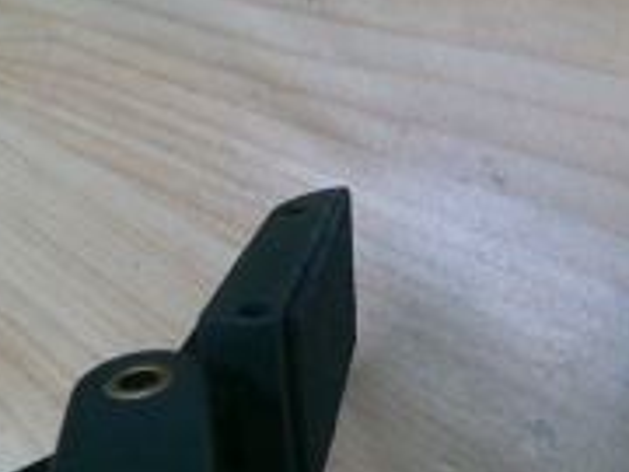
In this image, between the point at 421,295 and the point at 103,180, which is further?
the point at 103,180

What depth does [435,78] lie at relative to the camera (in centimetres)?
13.4

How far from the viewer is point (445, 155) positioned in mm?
126

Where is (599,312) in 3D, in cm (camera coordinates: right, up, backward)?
(4.2, -1.2, -10.8)

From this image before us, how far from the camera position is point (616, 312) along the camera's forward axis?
10.7cm

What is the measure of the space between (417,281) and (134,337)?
0.145 ft

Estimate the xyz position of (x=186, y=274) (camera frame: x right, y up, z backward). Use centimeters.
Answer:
(-1.9, -0.6, -12.7)

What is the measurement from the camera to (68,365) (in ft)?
0.408

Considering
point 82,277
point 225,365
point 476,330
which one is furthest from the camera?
point 82,277

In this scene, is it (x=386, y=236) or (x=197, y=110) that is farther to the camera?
(x=197, y=110)

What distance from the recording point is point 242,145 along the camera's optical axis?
136mm

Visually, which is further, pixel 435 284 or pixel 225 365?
pixel 435 284

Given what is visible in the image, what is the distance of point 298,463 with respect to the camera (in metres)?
0.077

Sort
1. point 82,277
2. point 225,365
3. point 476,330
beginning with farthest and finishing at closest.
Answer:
point 82,277 → point 476,330 → point 225,365

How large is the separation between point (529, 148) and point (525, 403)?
4.3 cm

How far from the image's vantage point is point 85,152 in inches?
5.63

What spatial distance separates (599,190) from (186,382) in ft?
0.250

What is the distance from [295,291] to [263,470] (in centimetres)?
1.7

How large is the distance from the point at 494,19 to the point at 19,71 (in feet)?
0.297

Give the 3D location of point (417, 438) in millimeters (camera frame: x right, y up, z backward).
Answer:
(15, -28, -106)

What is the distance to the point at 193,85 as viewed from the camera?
5.71 inches

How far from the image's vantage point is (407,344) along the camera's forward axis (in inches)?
4.43
